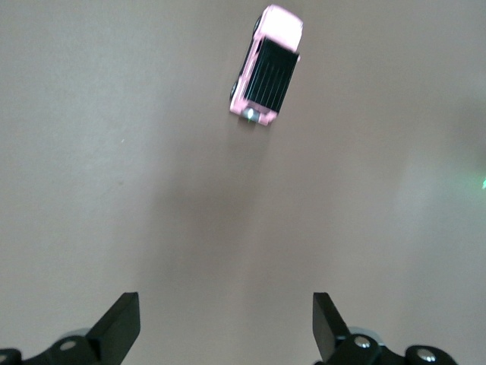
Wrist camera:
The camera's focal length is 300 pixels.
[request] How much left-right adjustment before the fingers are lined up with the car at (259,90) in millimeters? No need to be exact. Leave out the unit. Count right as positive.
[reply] 25
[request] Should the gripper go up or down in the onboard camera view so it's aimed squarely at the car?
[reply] up
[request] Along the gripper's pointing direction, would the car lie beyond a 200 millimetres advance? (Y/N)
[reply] N.
